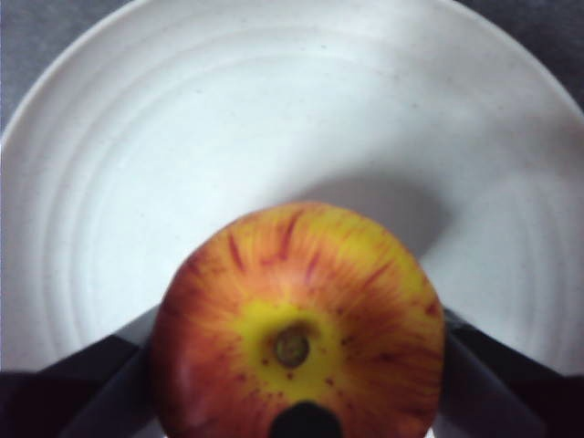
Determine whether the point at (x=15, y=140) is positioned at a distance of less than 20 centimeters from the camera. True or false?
true
